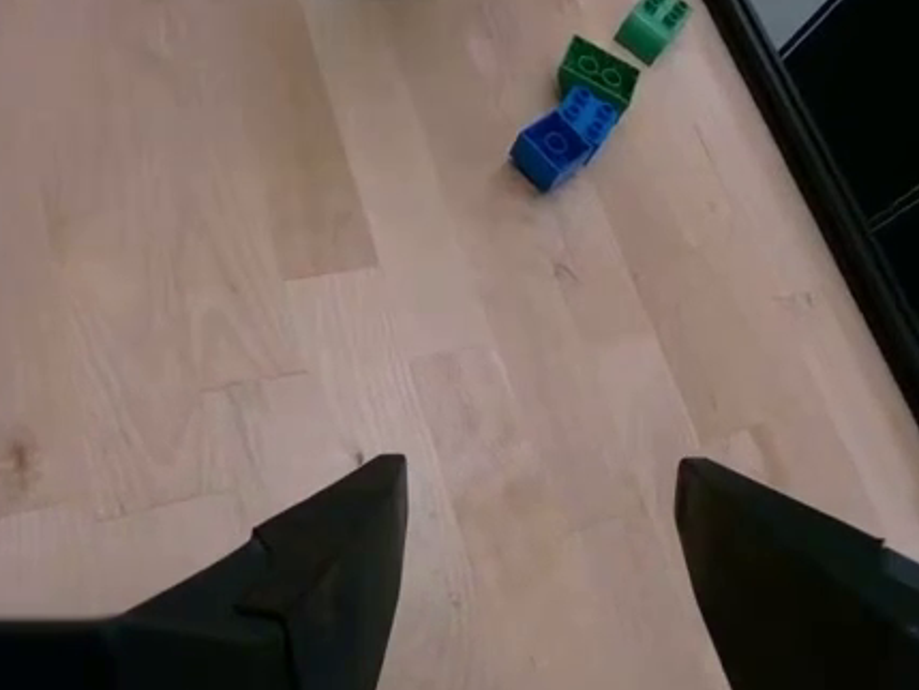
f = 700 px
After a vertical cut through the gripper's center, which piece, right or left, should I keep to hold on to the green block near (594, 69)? Right.
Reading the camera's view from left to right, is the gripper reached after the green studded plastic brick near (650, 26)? No.
